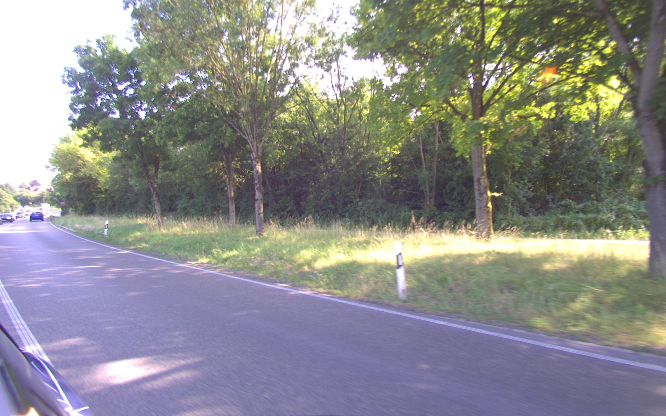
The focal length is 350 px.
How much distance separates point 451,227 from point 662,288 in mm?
15538

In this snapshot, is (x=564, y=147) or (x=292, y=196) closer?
(x=564, y=147)

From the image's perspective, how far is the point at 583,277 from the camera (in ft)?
21.5

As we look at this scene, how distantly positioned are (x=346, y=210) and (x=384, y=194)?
2.99 meters

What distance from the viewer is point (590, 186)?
72.6 feet

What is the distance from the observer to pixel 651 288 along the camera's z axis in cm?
568

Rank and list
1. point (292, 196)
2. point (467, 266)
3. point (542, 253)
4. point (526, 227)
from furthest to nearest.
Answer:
1. point (292, 196)
2. point (526, 227)
3. point (542, 253)
4. point (467, 266)

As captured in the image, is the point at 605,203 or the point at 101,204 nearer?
the point at 605,203

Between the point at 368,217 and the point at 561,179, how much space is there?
1285 centimetres

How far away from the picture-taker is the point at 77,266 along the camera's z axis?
10042mm

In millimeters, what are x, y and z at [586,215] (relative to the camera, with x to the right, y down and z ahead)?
(14100, 466, 18904)

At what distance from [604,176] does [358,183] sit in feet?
52.3

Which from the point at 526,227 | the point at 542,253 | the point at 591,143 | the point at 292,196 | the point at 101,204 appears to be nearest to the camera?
the point at 542,253

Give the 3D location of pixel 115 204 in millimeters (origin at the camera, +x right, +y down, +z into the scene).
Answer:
(-34792, -379, 56686)

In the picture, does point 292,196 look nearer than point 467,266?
No

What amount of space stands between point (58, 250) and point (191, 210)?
20.7 m

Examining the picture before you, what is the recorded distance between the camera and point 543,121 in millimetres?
17492

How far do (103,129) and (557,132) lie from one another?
28.0 meters

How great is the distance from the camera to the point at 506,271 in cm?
748

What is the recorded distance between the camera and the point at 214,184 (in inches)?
1429

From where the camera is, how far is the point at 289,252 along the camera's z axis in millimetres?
10797

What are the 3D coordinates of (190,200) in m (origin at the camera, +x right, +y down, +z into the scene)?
(-15.36, -0.64, 38.78)

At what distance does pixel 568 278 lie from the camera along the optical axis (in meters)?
6.55
